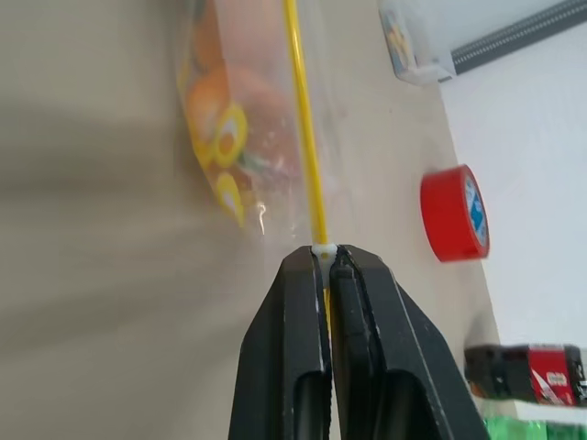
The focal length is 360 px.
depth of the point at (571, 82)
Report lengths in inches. Approximately 24.9 inches.
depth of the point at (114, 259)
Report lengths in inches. Approximately 5.0 inches.
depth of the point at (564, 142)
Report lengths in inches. Approximately 25.0 inches.
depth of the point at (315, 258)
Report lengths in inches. Approximately 3.4 inches.
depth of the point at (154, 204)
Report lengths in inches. Approximately 5.6 inches.
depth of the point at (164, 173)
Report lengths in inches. Approximately 5.9 inches.
